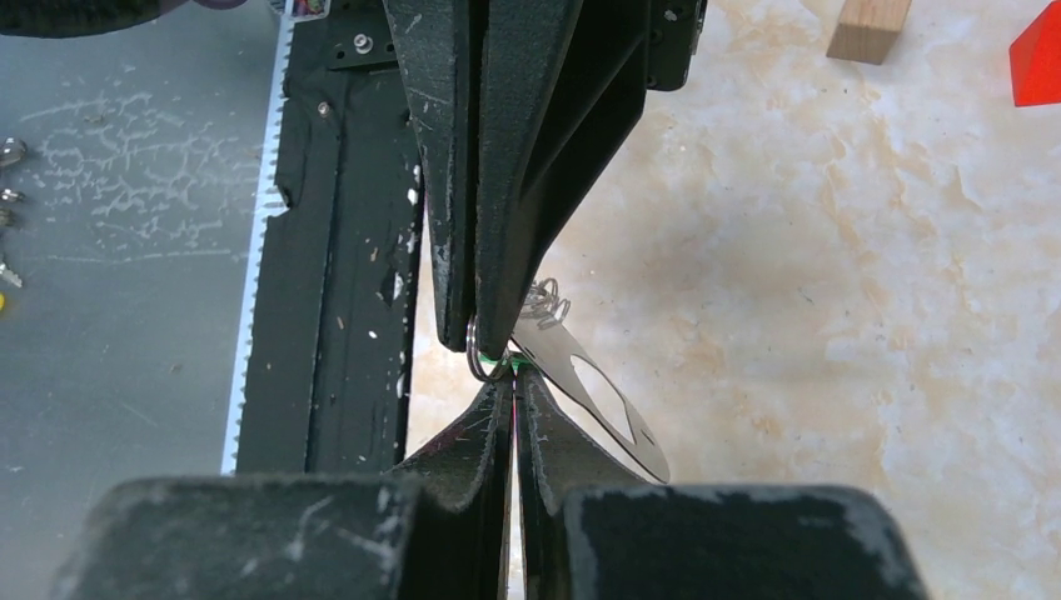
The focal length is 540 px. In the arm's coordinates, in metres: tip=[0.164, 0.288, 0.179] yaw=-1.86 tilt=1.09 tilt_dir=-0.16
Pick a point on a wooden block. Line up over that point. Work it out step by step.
Wooden block: at (860, 40)
Spot straight below the gripper: (589, 398)
Error right in the image ≈ 0.153 m
Error up in the image ≈ 0.190 m
Image right, in the arm's axes = (cos(yaw), sin(yaw)) = (cos(-1.86), sin(-1.86)) = (-0.285, -0.958)
Image up, in the arm's axes = (-sin(yaw), cos(yaw)) = (0.958, -0.285)
Move = error right * image right + error up * image up = 0.153 * (-0.285, -0.958) + 0.190 * (0.958, -0.285) = (0.138, -0.201) m
Goal = tip + move = (0.164, 0.288) + (0.138, -0.201) = (0.302, 0.087) m
Length of the move = sqrt(0.138^2 + (-0.201)^2) = 0.244 m
Lined up before the move (within 0.02 m)? 0.244 >= 0.02, so no
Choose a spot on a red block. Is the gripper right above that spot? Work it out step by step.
Red block: at (1032, 69)
Spot straight below the gripper: (589, 398)
Error right in the image ≈ 0.229 m
Error up in the image ≈ 0.162 m
Image right, in the arm's axes = (cos(yaw), sin(yaw)) = (cos(-1.86), sin(-1.86)) = (-0.285, -0.958)
Image up, in the arm's axes = (-sin(yaw), cos(yaw)) = (0.958, -0.285)
Move = error right * image right + error up * image up = 0.229 * (-0.285, -0.958) + 0.162 * (0.958, -0.285) = (0.090, -0.266) m
Goal = tip + move = (0.164, 0.288) + (0.090, -0.266) = (0.254, 0.022) m
Length of the move = sqrt(0.090^2 + (-0.266)^2) = 0.281 m
Lined up (within 0.02 m)? 0.281 >= 0.02, so no
